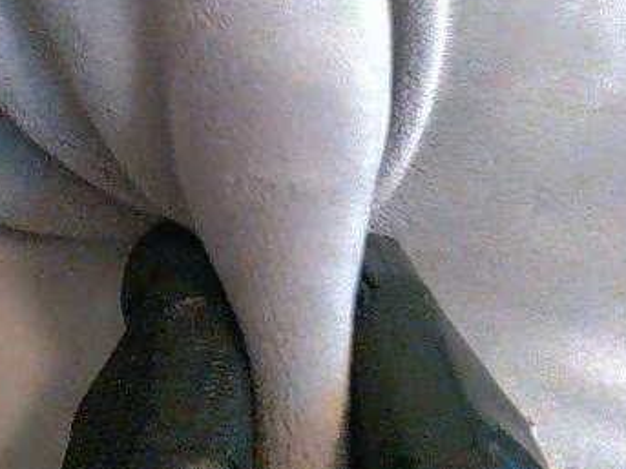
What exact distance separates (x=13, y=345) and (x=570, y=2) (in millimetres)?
90

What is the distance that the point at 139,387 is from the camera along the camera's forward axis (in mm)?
62

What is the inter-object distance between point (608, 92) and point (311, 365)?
63 mm

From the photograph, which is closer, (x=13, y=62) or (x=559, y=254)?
(x=13, y=62)

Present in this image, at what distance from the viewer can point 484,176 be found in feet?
0.338

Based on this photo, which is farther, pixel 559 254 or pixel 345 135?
pixel 559 254

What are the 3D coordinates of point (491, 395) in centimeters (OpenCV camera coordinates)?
(1.5, 1.4, 6.6)

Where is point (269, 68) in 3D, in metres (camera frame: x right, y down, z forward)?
(-0.004, -0.016, 0.069)

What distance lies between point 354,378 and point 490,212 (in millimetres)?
44

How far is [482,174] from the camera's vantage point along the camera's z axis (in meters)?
0.103

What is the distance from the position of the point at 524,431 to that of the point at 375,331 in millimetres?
15

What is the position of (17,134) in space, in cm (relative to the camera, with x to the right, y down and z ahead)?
(-3.7, -1.3, 8.8)

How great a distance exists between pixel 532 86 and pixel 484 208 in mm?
18

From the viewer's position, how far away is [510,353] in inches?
4.10

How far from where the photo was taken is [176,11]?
0.072m

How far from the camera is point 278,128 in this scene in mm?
68

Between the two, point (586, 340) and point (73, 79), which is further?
point (586, 340)

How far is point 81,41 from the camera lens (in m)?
0.075

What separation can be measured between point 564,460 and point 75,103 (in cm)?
7.6

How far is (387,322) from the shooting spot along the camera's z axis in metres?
0.069

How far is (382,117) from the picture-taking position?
7.5 cm
